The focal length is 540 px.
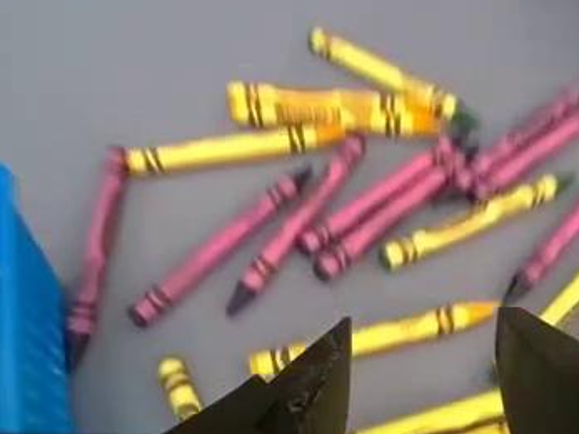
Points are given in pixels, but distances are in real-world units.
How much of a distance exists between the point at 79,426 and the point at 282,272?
87 mm

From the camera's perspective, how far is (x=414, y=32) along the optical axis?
26.7 cm

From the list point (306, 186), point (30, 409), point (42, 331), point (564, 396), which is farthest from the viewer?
point (306, 186)

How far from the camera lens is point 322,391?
7.0 cm

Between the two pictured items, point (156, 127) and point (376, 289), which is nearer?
point (376, 289)

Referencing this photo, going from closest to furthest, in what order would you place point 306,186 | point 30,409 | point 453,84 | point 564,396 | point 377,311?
point 564,396 → point 30,409 → point 377,311 → point 306,186 → point 453,84

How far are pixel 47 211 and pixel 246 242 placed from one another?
83 millimetres

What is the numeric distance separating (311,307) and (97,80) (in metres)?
0.15

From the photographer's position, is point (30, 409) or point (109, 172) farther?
point (109, 172)

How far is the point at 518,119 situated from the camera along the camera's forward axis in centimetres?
23.7

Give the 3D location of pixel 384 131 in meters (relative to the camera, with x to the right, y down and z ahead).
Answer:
(0.043, -0.038, 0.237)

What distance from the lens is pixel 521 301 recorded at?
7.74 inches

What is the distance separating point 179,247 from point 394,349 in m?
0.09

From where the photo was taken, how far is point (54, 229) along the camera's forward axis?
0.754 feet

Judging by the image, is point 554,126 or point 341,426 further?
point 554,126

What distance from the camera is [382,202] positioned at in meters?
0.22

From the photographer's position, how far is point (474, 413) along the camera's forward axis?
174 mm

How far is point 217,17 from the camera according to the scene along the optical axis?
281 mm

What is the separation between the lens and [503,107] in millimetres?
241

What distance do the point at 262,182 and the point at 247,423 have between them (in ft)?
0.58

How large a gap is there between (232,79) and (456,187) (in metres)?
0.12

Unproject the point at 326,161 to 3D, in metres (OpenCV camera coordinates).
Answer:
(0.017, -0.024, 0.235)

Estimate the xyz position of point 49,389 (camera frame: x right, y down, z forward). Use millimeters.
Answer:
(-72, 52, 171)
